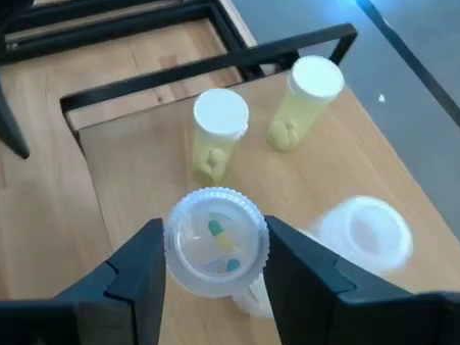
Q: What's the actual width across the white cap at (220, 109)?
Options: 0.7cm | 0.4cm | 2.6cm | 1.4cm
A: 2.6cm
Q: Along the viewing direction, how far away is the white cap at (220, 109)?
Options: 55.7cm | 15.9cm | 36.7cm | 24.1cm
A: 15.9cm
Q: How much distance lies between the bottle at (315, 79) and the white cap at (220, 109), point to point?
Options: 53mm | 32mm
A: 53mm
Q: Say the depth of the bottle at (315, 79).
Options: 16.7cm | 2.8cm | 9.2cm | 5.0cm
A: 16.7cm
